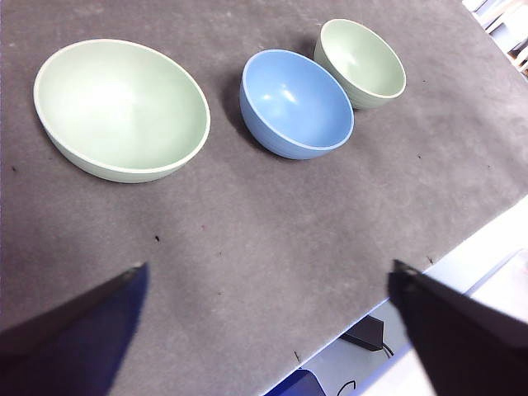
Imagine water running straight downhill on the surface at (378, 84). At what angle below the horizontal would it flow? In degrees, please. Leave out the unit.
55
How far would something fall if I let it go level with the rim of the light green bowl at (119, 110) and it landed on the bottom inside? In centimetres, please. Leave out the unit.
5.3
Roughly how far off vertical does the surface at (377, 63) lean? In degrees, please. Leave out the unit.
34
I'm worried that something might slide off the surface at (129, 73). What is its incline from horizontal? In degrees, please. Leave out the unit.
65
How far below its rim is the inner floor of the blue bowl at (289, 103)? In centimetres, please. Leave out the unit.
5.1
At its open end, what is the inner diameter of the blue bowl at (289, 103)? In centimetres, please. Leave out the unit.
13.4
